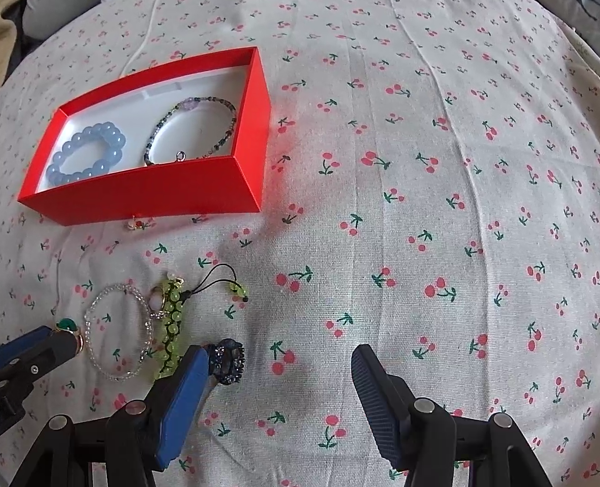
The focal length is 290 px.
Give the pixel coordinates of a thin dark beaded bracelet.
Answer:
(193,126)

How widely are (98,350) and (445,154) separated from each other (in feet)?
0.883

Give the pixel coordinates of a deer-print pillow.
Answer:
[591,5]

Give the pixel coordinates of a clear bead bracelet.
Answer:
(118, 330)

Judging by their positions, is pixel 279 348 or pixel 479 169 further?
pixel 479 169

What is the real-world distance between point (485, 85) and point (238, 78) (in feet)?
0.702

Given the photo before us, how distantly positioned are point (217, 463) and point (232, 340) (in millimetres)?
70

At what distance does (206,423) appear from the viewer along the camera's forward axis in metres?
0.123

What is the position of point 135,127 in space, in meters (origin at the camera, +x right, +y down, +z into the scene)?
(-0.110, -0.084, 0.161)

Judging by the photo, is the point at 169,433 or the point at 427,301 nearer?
the point at 169,433

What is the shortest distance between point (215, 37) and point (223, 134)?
0.177m

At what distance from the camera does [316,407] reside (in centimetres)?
12.5

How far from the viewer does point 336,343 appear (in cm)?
13.8

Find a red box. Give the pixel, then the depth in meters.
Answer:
[150,195], 0.147 meters

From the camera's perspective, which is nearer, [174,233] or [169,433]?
[169,433]

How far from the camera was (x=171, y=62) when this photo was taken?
15.2 cm

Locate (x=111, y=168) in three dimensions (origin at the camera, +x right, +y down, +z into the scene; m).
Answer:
(-0.118, -0.052, 0.148)

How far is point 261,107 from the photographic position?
0.167 metres

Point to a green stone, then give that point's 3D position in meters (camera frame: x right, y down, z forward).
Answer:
(69, 326), at (-0.167, 0.055, 0.151)

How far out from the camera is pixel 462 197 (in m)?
0.156

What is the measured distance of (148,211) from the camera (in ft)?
0.546

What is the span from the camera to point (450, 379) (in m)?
0.125

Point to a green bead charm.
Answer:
[166,330]
